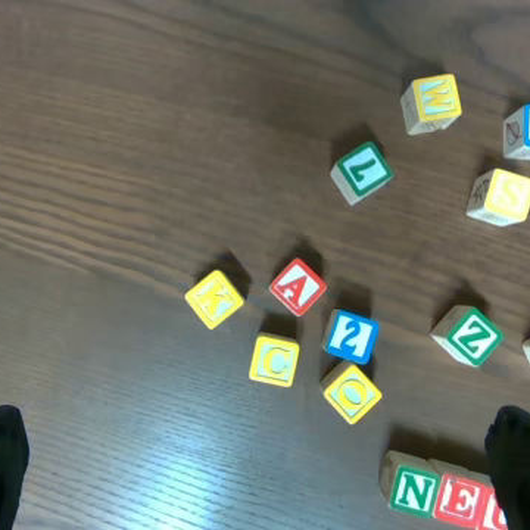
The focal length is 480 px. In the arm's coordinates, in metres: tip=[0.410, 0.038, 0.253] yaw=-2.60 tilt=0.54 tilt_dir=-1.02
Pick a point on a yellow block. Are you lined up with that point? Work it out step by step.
Yellow block: pixel (276, 351)
Where the gripper would land: (251, 341)
Gap right in the image ≈ 0.016 m
Gap up in the image ≈ -0.004 m
Image right, in the arm's axes = (cos(yaw), sin(yaw)) = (cos(-2.60), sin(-2.60)) = (-0.857, -0.516)
Image up, in the arm's axes = (-sin(yaw), cos(yaw)) = (0.516, -0.857)
Move = gap right * image right + gap up * image up = 0.016 * (-0.857, -0.516) + (-0.004) * (0.516, -0.857) = (-0.016, -0.005) m
Goal = tip + move = (0.410, 0.038) + (-0.016, -0.005) = (0.394, 0.033) m
Length of the move = sqrt((-0.016)^2 + (-0.005)^2) = 0.017 m
Lined up (within 0.02 m)? 0.017 < 0.02, so yes
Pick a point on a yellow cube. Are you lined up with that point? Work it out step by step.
Yellow cube: pixel (214, 299)
Where the gripper would land: (251, 341)
Gap right in the image ≈ -0.026 m
Gap up in the image ≈ 0.031 m
Image right, in the arm's axes = (cos(yaw), sin(yaw)) = (cos(-2.60), sin(-2.60)) = (-0.857, -0.516)
Image up, in the arm's axes = (-sin(yaw), cos(yaw)) = (0.516, -0.857)
Move = gap right * image right + gap up * image up = -0.026 * (-0.857, -0.516) + 0.031 * (0.516, -0.857) = (0.038, -0.013) m
Goal = tip + move = (0.410, 0.038) + (0.038, -0.013) = (0.448, 0.025) m
Length of the move = sqrt(0.038^2 + (-0.013)^2) = 0.040 m
Lined up (within 0.02 m)? 0.040 >= 0.02, so no
